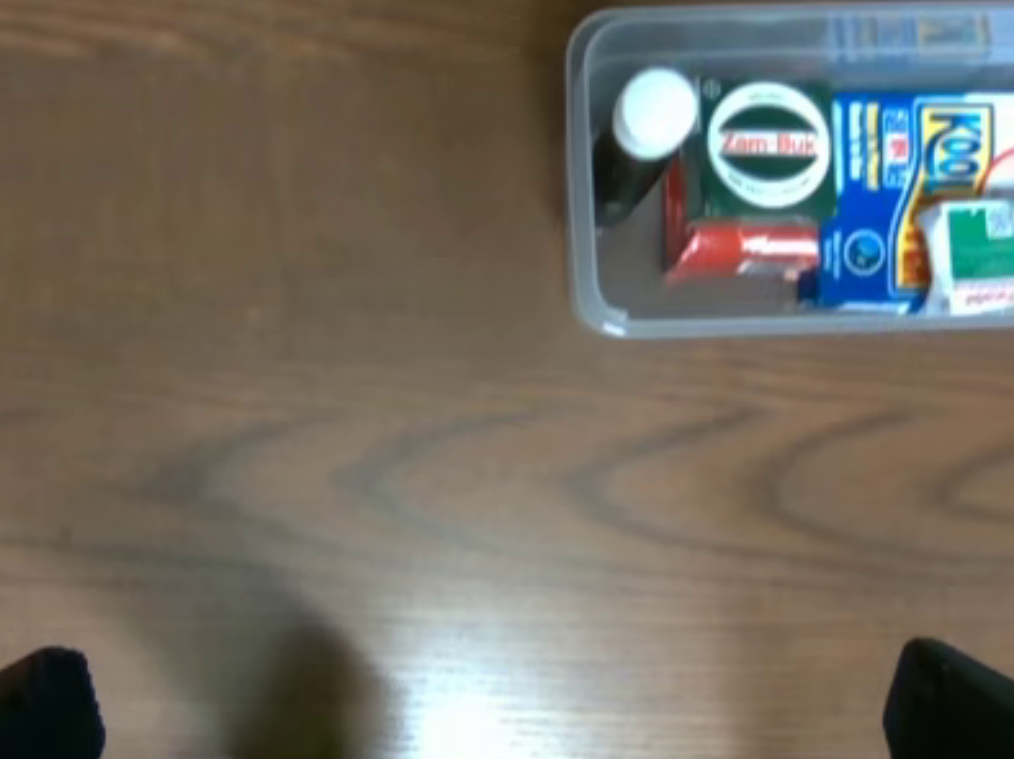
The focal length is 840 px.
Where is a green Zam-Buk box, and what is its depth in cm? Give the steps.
Pixel: (760, 145)
Opposite edges: (759, 83), (759, 217)
Size in the image = 217 − 83 = 134 px
Actual size ≈ 6.2 cm
Depth = focal length × actual size ÷ size in the image = 840 × 6.2 ÷ 134 = 38.9 cm
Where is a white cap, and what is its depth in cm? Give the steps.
Pixel: (657, 106)
Opposite edges: (633, 156), (675, 73)
Size in the image = √((675 − 633)² + (156 − 73)²) = 93 px
Actual size ≈ 3.4 cm
Depth = focal length × actual size ÷ size in the image = 840 × 3.4 ÷ 93 = 30.7 cm
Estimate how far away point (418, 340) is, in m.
0.431
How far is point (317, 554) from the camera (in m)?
0.428
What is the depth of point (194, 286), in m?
0.426
